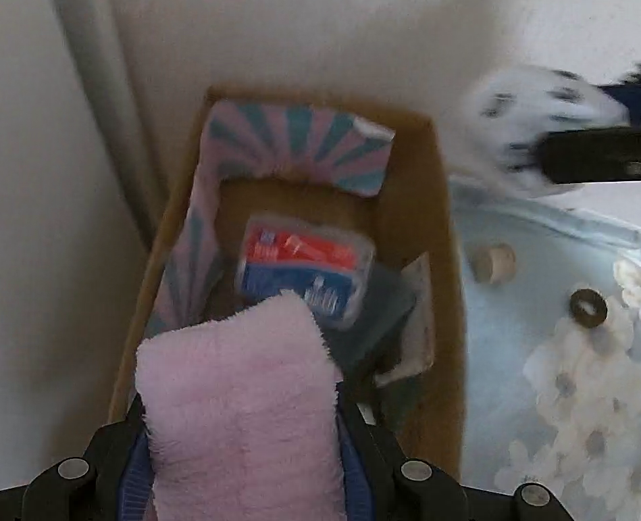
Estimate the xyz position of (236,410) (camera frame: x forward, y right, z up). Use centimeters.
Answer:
(10.1, -2.1, -3.9)

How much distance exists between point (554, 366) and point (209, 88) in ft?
1.341

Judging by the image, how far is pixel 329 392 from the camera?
4.27 inches

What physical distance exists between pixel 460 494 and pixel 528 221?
44.3cm

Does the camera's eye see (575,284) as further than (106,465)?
Yes

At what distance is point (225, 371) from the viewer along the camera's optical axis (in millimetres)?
103

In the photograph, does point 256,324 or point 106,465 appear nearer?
point 106,465

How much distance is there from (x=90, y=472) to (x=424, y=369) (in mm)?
218

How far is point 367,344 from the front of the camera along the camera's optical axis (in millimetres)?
260

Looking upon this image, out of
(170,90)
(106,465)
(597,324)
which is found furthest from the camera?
(597,324)

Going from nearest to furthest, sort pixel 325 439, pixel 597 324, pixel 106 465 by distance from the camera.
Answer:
1. pixel 106 465
2. pixel 325 439
3. pixel 597 324

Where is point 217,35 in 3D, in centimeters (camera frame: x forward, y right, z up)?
(26.4, -6.6, 16.5)

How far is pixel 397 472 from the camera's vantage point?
77 mm

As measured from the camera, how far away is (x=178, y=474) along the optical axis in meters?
0.096

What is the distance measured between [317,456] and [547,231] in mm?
439

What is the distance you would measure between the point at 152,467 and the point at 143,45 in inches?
11.40

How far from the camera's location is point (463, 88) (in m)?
0.294

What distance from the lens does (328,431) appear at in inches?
4.12

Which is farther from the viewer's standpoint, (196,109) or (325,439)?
(196,109)

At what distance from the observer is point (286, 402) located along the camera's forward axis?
104 mm

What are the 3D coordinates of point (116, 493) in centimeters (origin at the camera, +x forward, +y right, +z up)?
(6.4, -3.8, -4.5)

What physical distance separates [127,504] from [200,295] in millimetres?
213

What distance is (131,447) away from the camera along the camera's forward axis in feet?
0.259
